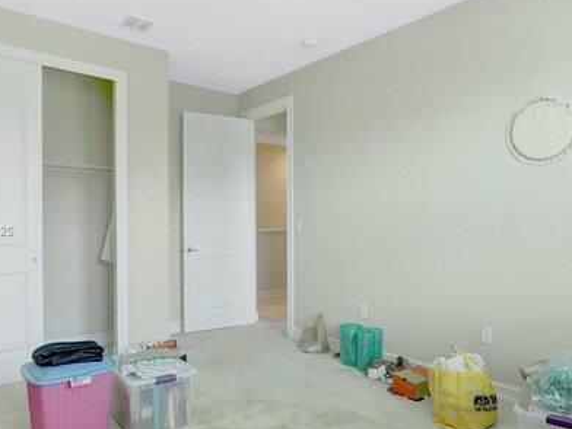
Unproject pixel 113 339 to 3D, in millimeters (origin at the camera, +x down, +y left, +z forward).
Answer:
(1193, 1645, 4166)

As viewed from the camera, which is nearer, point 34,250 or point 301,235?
point 34,250

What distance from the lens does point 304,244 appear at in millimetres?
4356

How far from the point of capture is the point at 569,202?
254 centimetres

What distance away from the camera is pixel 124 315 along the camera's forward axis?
3.73 m

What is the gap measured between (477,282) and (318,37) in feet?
7.59

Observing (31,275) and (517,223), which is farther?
(31,275)

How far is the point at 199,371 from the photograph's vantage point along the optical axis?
3378 millimetres

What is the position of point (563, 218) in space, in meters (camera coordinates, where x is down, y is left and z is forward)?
(0.02, -1.64, 2.57)

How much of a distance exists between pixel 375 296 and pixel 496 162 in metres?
1.44

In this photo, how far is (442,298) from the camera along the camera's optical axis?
3.18 metres

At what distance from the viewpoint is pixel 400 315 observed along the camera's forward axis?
11.4 feet

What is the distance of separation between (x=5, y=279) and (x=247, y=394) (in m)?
1.96

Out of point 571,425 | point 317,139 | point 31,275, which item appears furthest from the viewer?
point 317,139

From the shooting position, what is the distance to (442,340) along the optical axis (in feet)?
10.4

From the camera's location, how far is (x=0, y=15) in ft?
10.6

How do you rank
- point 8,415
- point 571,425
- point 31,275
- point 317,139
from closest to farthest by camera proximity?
point 571,425 → point 8,415 → point 31,275 → point 317,139

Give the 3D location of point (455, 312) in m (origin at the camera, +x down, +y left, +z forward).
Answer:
(0.71, -1.22, 3.10)

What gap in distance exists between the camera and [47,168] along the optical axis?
3.90 metres

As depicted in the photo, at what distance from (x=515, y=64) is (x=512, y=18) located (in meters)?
0.30

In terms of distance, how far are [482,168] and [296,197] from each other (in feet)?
6.32

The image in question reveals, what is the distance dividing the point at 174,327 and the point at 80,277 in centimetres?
105

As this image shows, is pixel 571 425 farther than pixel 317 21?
No
